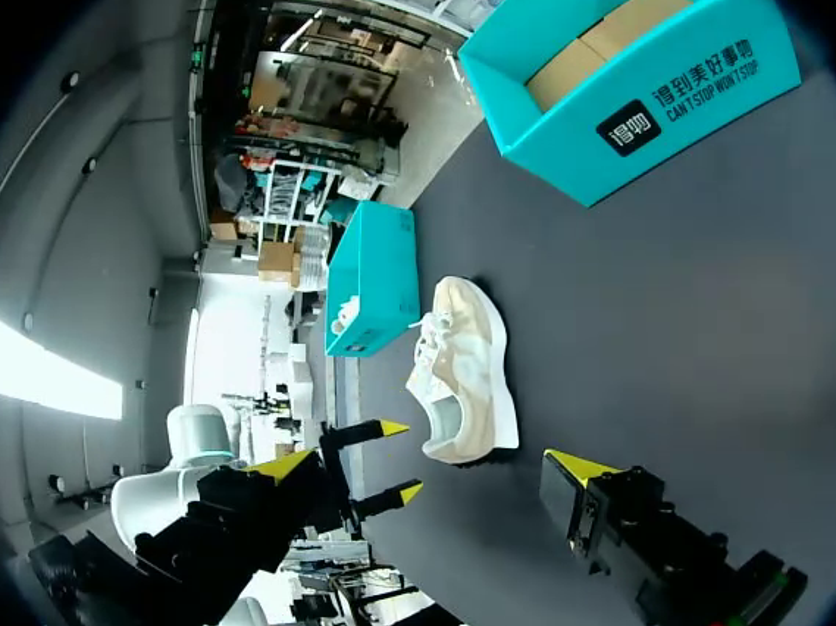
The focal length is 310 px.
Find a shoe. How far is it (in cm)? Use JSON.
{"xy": [459, 378], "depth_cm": 38.6}
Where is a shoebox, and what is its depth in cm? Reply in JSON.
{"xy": [563, 106], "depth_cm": 17.7}
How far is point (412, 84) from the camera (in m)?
3.087
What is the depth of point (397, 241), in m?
0.686
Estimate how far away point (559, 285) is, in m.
0.353
